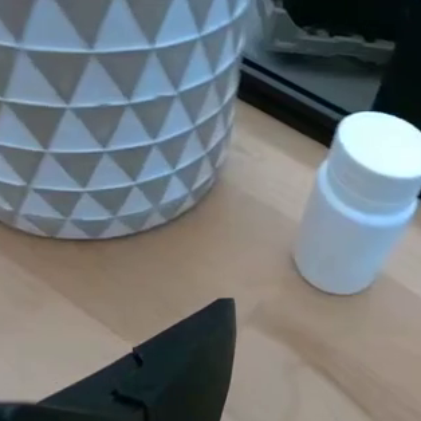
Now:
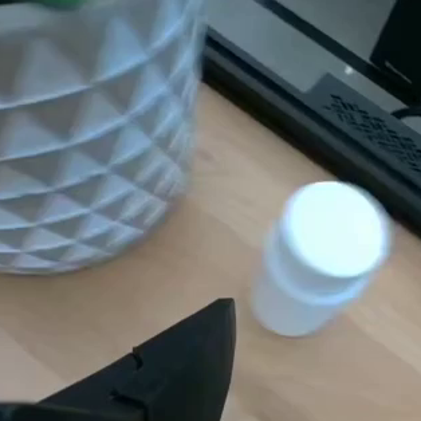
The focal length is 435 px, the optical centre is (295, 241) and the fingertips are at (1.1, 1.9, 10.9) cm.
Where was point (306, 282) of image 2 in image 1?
[364, 194]
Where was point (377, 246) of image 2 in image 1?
out of view
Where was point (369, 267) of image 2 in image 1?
out of view
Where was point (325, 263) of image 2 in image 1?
[382, 167]
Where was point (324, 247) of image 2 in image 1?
[380, 154]
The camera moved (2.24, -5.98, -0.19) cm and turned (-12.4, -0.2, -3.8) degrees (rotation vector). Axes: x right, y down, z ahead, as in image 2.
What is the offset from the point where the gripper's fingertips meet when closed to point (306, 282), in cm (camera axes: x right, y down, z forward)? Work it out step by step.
Match in image 1: (364, 194)
Lens distortion: small
With the camera's turn undone = (364, 194) rotated by (12.4, 0.2, 3.8) degrees = (375, 100)
Shift in y = 100 - 282 = -182 px
Pixels from centre = 100 - 241 = -141 px
Depth = (focal length * move down - pixels from centre * move ahead) / shift = (435 * (-5.98) - (-141) * (-0.19)) / (-182) = (-2601.3 - 26.79) / (-182) = -2628.09 / (-182) = 14.4 cm
Right of the camera = (x - centre x) * depth / focal length = (306 - 295) * 14.4 / 435 = 0.4 cm
Down from the camera = (y - centre y) * depth / focal length = (282 - 241) * 14.4 / 435 = 1.4 cm
From the fingertips = (right, down, depth) - fingertips = (0.4, 1.4, 14.4) - (1.1, 1.9, 10.9) = (-0.7, -0.5, 3.5) cm
Between the fingers? no
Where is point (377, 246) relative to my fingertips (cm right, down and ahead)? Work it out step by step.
Match in image 1: out of view, so can't triangulate
Depth: about 14.3 cm
Right of the camera = (x - centre x) * depth / focal length = (377 - 295) * 14.3 / 435 = 2.7 cm
Down from the camera = (y - centre y) * depth / focal length = (246 - 241) * 14.3 / 435 = 0.2 cm
From the fingertips = (right, down, depth) - fingertips = (2.7, 0.2, 14.3) - (1.1, 1.9, 10.9) = (1.6, -1.7, 3.4) cm
Between the fingers? no
